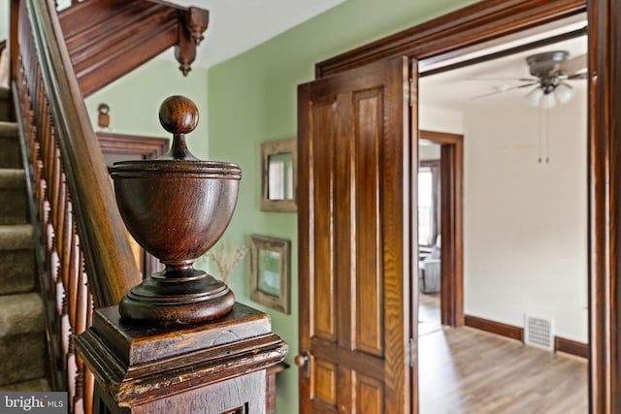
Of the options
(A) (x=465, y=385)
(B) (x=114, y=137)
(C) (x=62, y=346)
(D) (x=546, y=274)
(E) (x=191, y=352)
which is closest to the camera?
(E) (x=191, y=352)

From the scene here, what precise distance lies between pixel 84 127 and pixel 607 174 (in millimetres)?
1504

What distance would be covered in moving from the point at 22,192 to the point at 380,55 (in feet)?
5.49

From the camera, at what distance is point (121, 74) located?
239cm

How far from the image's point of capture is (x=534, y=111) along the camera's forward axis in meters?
4.92

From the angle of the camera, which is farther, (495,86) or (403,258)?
(495,86)

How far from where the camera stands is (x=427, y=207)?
918 cm

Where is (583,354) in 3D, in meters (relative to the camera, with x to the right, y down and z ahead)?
(2.69, 1.45, 4.42)

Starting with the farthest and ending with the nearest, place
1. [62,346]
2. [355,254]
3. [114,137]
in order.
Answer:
[114,137]
[355,254]
[62,346]

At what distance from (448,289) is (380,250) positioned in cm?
385

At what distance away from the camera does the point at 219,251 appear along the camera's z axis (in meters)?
3.40

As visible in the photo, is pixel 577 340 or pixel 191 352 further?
pixel 577 340

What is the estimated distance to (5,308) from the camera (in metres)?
1.35

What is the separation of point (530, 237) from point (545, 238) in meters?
0.17

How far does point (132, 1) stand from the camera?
2.41 metres

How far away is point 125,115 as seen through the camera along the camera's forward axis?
3.24 m

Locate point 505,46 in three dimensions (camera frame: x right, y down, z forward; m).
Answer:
(1.28, -1.06, 2.95)

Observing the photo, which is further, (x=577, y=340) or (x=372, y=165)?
(x=577, y=340)

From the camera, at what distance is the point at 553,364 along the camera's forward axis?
4.32 meters

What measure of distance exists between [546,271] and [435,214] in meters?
4.20

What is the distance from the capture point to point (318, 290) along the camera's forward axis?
7.61ft

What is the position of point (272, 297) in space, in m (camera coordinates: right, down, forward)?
(-0.25, 0.60, 2.98)

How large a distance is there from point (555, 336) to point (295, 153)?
366 centimetres
